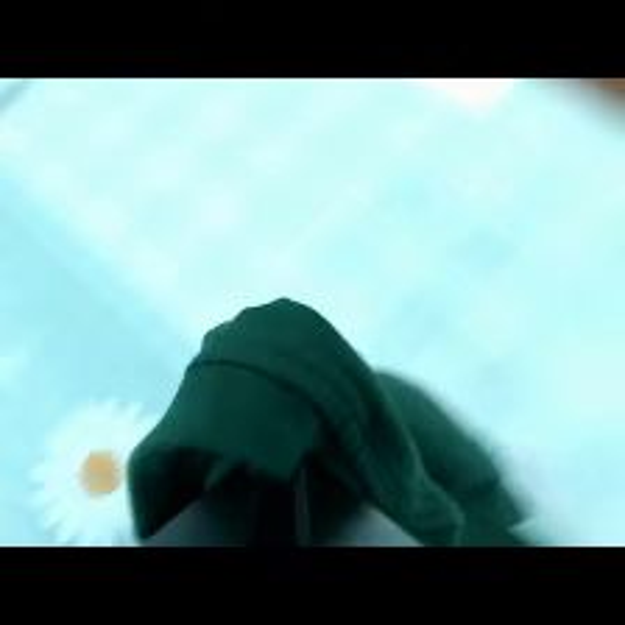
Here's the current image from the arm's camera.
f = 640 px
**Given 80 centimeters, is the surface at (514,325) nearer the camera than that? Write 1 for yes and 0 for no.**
1

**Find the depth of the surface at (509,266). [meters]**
Roughly 0.459 meters.

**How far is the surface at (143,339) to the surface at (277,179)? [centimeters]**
17.4 centimeters

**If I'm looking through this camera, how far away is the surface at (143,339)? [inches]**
Approximately 20.7 inches.

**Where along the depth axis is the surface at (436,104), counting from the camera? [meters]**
Approximately 0.517 meters.

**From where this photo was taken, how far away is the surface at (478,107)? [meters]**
0.506 meters, roughly.

